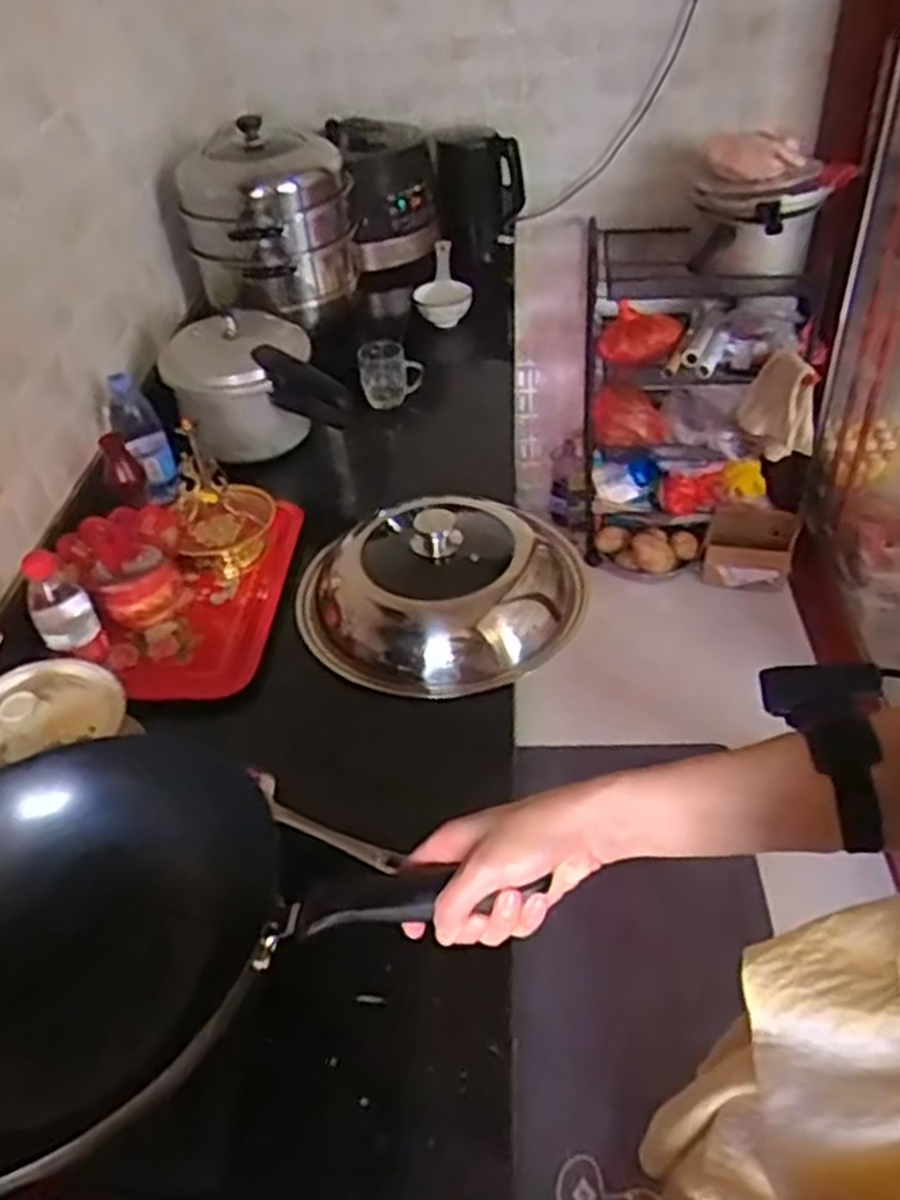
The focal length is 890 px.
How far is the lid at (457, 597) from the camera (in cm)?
109.6
